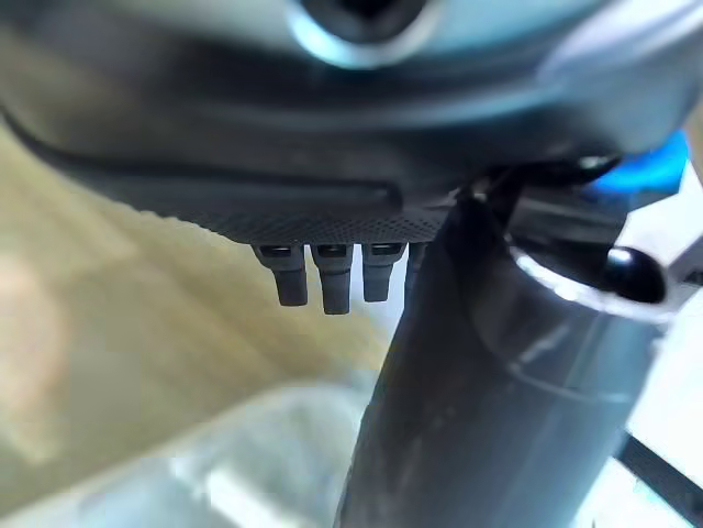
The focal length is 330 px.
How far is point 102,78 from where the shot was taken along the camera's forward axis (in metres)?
0.045

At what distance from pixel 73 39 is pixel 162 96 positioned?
0.036 feet

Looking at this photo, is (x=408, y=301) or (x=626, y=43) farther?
(x=408, y=301)

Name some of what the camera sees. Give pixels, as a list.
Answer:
- slipper (254,463)

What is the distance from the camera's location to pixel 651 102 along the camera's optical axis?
0.049 meters

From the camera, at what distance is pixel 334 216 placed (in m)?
0.070

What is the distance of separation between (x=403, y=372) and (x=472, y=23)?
0.060 meters

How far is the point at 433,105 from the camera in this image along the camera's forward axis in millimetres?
48

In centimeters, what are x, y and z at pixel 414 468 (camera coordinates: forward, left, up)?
(6.9, -1.0, -3.9)

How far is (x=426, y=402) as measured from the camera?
0.066 m

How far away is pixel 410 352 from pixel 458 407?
0.014 meters

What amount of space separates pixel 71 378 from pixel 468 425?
0.693 feet

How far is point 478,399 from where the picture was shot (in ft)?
0.199

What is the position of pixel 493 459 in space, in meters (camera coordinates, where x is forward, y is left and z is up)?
(0.063, -0.024, -0.034)

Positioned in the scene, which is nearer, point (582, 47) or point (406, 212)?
point (582, 47)

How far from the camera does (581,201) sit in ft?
0.180

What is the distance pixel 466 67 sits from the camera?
0.045m

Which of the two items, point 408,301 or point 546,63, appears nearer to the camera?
point 546,63
